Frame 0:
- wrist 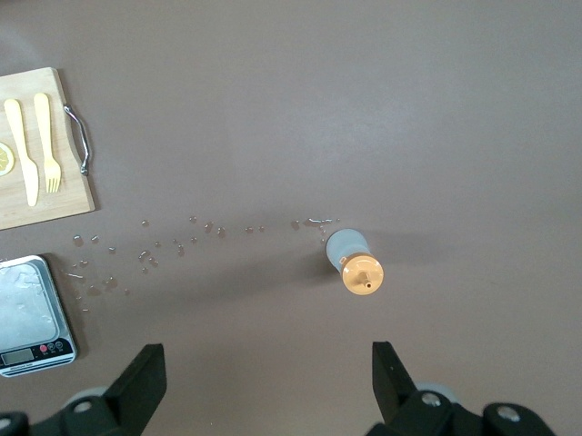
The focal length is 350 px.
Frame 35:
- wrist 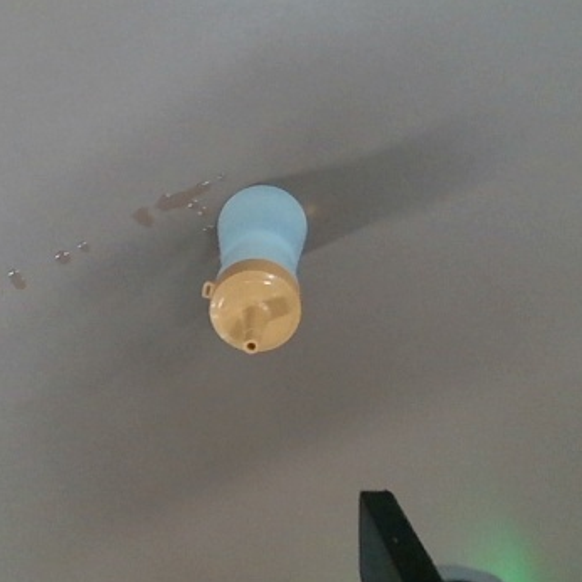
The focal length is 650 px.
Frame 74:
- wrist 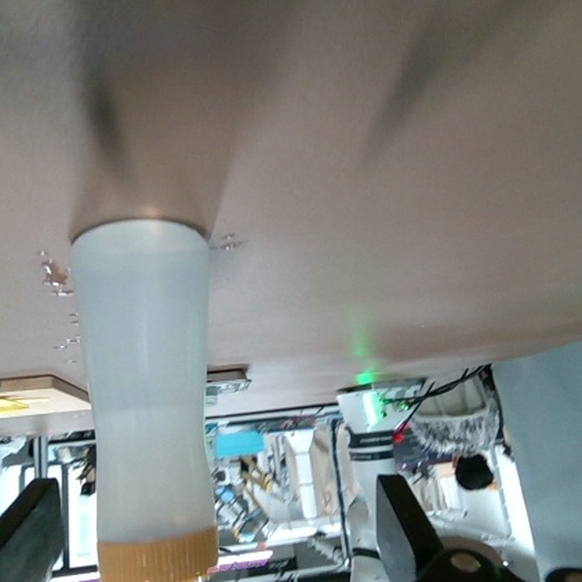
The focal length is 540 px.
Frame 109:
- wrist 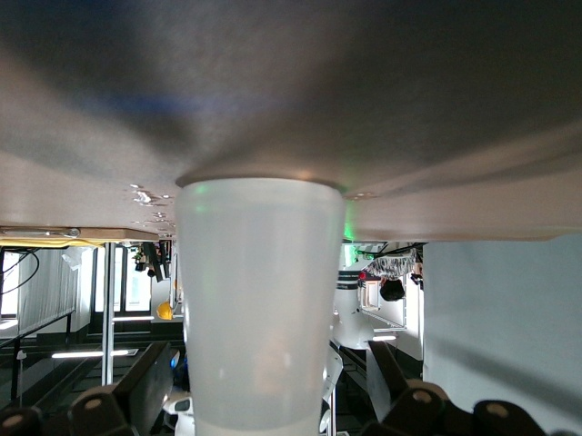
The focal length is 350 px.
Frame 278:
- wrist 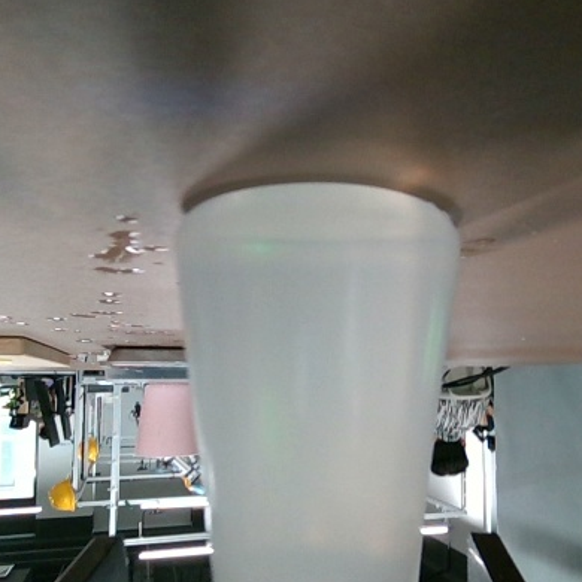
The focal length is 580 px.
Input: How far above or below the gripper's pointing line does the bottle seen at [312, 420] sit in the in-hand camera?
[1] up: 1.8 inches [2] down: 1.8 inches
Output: [1] up: 1.8 inches
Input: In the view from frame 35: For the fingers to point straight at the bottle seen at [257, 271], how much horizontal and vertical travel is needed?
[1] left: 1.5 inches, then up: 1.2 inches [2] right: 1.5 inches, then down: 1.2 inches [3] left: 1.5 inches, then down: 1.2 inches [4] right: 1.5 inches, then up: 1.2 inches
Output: [4] right: 1.5 inches, then up: 1.2 inches
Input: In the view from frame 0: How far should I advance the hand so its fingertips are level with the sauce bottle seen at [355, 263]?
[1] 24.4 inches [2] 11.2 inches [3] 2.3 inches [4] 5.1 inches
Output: [2] 11.2 inches
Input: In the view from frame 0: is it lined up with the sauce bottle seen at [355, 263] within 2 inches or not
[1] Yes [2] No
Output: [2] No
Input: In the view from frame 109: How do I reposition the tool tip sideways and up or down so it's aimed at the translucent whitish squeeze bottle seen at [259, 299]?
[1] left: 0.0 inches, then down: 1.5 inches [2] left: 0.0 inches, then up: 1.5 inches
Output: [2] left: 0.0 inches, then up: 1.5 inches
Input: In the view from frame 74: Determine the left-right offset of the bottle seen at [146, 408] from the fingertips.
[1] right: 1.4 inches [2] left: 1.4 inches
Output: [2] left: 1.4 inches
